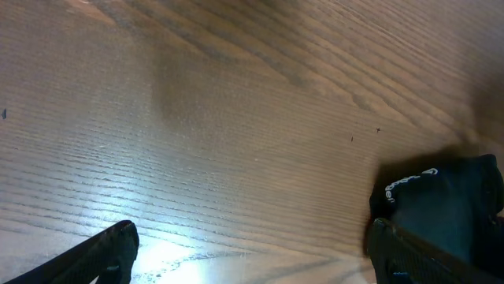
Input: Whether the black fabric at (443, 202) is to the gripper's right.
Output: yes
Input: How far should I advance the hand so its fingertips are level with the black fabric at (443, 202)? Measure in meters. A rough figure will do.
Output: 0.16
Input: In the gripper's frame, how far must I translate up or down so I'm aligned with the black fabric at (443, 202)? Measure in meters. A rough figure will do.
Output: down: 0.12
